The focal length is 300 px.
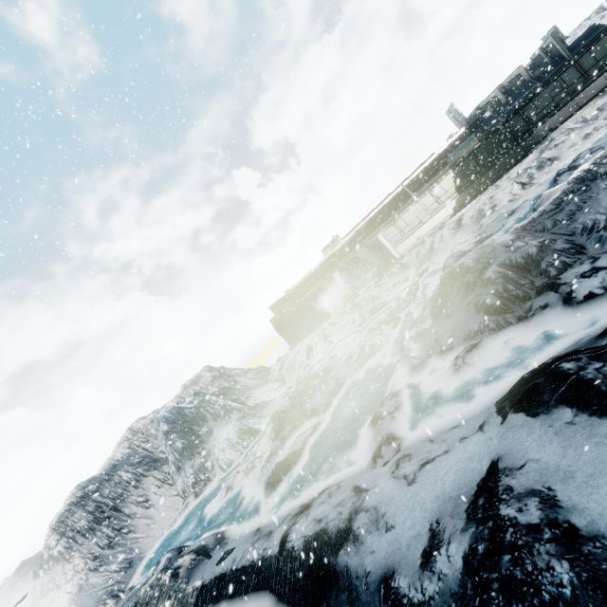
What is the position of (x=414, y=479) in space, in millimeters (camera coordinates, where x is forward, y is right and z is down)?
(6223, 2285, 3607)

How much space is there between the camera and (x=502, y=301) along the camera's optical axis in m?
8.96

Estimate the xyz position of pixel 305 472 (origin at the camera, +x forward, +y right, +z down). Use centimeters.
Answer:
(1099, 9, 613)

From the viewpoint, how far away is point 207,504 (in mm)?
15766

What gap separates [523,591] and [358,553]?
10.8ft

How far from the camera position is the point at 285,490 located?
35.6ft

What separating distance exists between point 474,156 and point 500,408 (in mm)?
22413

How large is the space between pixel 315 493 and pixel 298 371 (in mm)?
15139

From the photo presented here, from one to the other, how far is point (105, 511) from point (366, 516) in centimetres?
1961

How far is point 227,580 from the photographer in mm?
8445

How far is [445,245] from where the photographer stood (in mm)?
20547

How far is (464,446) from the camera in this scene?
6.04m

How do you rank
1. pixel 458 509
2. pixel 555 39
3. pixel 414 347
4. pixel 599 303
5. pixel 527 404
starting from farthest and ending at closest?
1. pixel 555 39
2. pixel 414 347
3. pixel 599 303
4. pixel 527 404
5. pixel 458 509

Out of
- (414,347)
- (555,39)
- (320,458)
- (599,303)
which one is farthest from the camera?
(555,39)

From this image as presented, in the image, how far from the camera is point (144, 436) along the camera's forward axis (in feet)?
79.9

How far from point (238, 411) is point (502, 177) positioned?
26015mm

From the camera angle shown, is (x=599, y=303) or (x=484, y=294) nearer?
(x=599, y=303)

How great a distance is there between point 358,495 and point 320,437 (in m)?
5.42

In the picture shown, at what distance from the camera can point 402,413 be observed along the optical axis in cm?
909

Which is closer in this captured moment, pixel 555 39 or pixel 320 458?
pixel 320 458

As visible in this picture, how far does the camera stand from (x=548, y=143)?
62.2 ft

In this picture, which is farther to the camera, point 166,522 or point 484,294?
point 166,522

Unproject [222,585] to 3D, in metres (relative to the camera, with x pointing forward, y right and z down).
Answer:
(8.47, -2.26, 7.87)
